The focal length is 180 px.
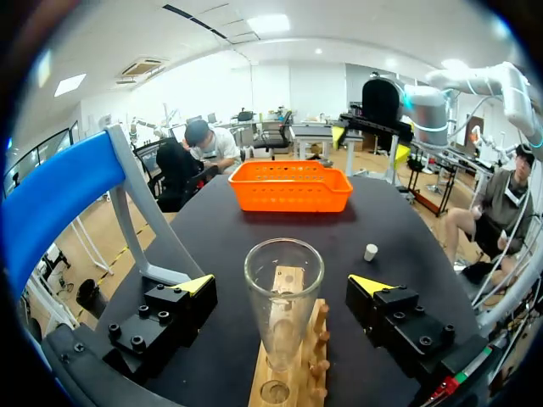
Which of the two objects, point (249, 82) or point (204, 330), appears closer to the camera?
point (204, 330)

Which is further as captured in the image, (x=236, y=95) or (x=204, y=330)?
(x=236, y=95)

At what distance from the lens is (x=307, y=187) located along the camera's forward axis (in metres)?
0.39

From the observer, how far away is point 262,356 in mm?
118

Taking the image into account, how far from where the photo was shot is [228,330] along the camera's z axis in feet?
0.67

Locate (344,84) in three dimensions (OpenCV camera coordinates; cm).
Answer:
(183.1, -363.6, 392.0)

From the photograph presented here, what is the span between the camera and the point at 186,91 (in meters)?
4.23

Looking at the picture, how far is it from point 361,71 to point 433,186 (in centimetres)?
386.5

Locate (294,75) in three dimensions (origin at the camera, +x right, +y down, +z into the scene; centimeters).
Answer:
(40.0, -375.8, 390.2)

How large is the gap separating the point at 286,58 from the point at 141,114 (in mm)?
4155

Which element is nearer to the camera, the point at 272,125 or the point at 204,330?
the point at 204,330

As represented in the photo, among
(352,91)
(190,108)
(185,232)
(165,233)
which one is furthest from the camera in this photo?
(190,108)

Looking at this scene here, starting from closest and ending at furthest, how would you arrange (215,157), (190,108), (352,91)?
(215,157), (352,91), (190,108)

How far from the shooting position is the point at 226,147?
152.7cm

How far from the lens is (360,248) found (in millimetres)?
330

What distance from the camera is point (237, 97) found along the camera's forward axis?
14.198 ft

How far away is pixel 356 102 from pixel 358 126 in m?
5.36

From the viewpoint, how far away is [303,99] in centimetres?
426.5

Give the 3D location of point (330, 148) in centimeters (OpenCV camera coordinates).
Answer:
(124.1, -157.4, 414.8)

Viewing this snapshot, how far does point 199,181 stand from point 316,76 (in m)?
4.73

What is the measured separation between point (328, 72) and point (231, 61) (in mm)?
2655

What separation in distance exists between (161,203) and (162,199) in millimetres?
30

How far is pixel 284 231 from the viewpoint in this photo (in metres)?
0.39
